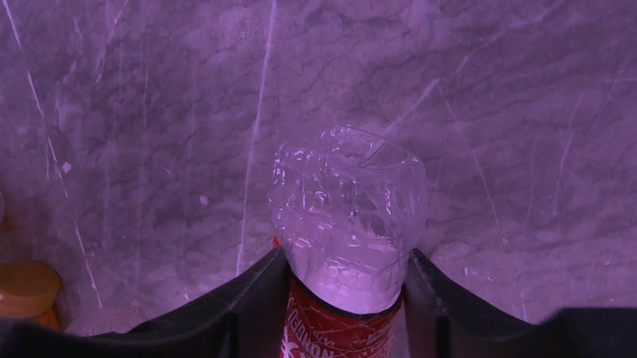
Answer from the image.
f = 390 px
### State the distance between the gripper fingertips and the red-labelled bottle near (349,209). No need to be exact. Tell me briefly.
About 0.02 metres from the red-labelled bottle near (349,209).

